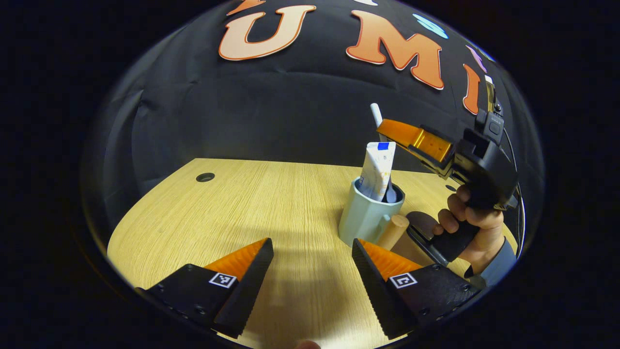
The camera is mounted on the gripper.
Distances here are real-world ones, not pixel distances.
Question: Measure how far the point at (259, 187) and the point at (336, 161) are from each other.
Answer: about 27 centimetres

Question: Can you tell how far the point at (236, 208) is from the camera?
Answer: about 29 centimetres

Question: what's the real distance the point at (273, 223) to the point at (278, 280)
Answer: about 12 centimetres

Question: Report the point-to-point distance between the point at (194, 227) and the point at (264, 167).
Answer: about 30 centimetres

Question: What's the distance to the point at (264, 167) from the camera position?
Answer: about 47 centimetres

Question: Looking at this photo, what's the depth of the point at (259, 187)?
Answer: about 37 centimetres

